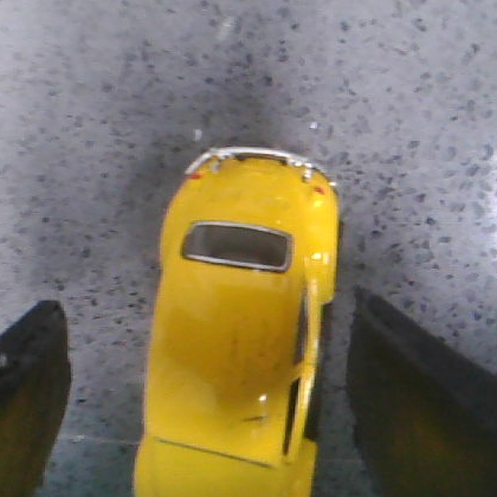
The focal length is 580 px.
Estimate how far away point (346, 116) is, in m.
0.159
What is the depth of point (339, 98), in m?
0.159
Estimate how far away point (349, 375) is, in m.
0.108
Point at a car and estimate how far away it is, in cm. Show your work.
Pixel: (251, 225)
Edge pixels: (153, 322), (319, 341)
Size in pixels = sqrt((319 - 153)^2 + (341 - 322)^2) = 167 px
True size: about 3.8 cm
Depth = focal length * true size / size in pixels = 580 * 3.8 / 167 = 13.2 cm
